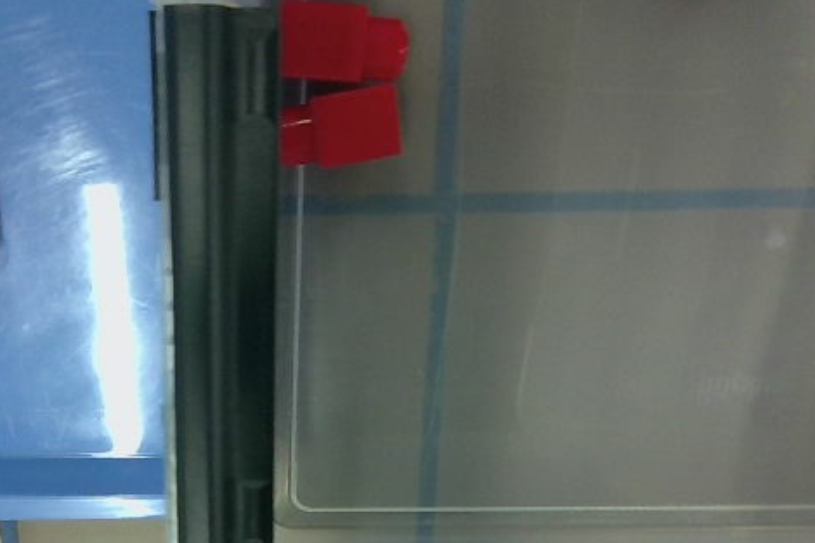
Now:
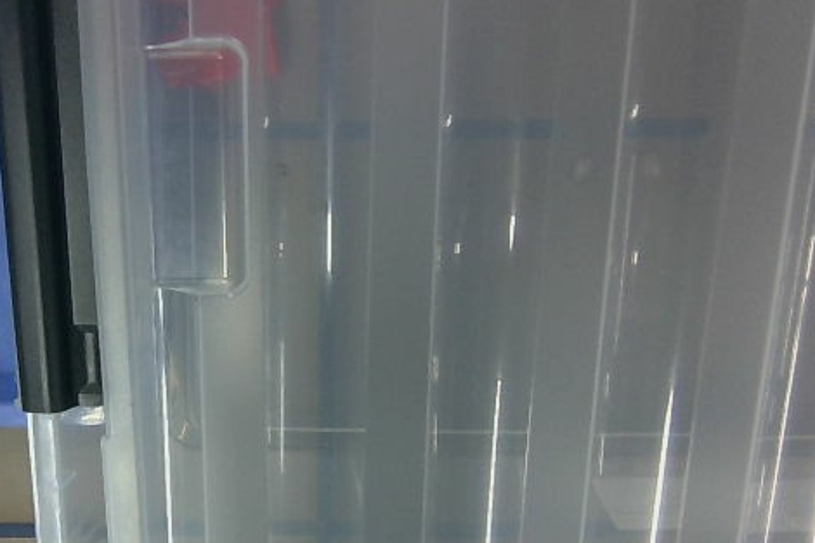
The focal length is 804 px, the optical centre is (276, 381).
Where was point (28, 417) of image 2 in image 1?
out of view
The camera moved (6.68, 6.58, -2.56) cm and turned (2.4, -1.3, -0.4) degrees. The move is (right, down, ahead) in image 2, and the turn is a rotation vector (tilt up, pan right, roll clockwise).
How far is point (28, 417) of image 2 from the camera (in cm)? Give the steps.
Match in image 1: out of view, so can't triangulate
Estimated depth ≈ 29.9 cm
